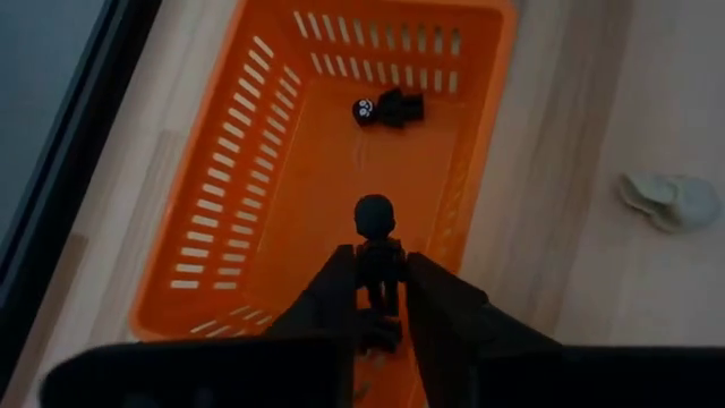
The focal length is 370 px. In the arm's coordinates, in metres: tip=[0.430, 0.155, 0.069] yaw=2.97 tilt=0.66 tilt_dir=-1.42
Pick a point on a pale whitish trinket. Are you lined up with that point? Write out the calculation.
Pale whitish trinket: at (671, 198)
Spot straight below the gripper: (422, 285)
Gap right in the image ≈ 0.103 m
Gap up in the image ≈ 0.031 m
Image right, in the arm's axes = (cos(yaw), sin(yaw)) = (cos(2.97), sin(2.97)) = (-0.985, 0.171)
Image up, in the arm's axes = (-sin(yaw), cos(yaw)) = (-0.171, -0.985)
Move = gap right × image right + gap up × image up = 0.103 × (-0.985, 0.171) + 0.031 × (-0.171, -0.985) = (-0.107, -0.013) m
New position = tip + move = (0.430, 0.155) + (-0.107, -0.013) = (0.323, 0.142) m
Length of the move = √((-0.107)² + (-0.013)²) = 0.108 m
Lined up (within 0.02 m)? 0.108 ≥ 0.02, so no
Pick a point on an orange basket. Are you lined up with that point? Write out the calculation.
Orange basket: at (282, 204)
Spot straight below the gripper: (422, 285)
Gap right in the image ≈ -0.071 m
Gap up in the image ≈ 0.042 m
Image right, in the arm's axes = (cos(yaw), sin(yaw)) = (cos(2.97), sin(2.97)) = (-0.985, 0.171)
Image up, in the arm's axes = (-sin(yaw), cos(yaw)) = (-0.171, -0.985)
Move = gap right × image right + gap up × image up = -0.071 × (-0.985, 0.171) + 0.042 × (-0.171, -0.985) = (0.063, -0.054) m
New position = tip + move = (0.430, 0.155) + (0.063, -0.054) = (0.493, 0.101) m
Length of the move = √(0.063² + (-0.054)²) = 0.083 m
Lined up (within 0.02 m)? 0.083 ≥ 0.02, so no
